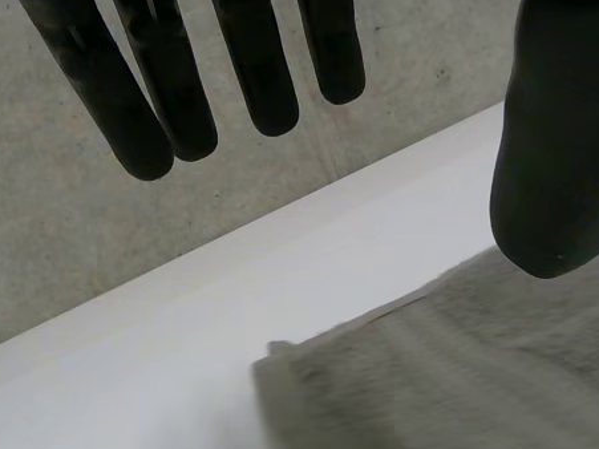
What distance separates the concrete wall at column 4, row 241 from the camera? The depth of the concrete wall at column 4, row 241 is 23.8 inches.
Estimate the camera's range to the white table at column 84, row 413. The camera sees the white table at column 84, row 413 at a depth of 15.5 inches.
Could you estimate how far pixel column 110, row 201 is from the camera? Relative to the camera, pixel column 110, row 201 sits at a depth of 24.9 inches.
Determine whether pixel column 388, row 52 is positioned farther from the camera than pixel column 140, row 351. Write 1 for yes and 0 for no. 1
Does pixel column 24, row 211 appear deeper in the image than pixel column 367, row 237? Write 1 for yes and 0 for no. 1
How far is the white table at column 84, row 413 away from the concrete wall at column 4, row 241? In the real scene, the white table at column 84, row 413 and the concrete wall at column 4, row 241 are separated by 12.0 inches, point to point.
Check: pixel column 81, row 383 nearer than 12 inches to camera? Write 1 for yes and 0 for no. 0
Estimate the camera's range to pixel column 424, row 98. Pixel column 424, row 98 lies at roughly 29.3 inches from the camera.
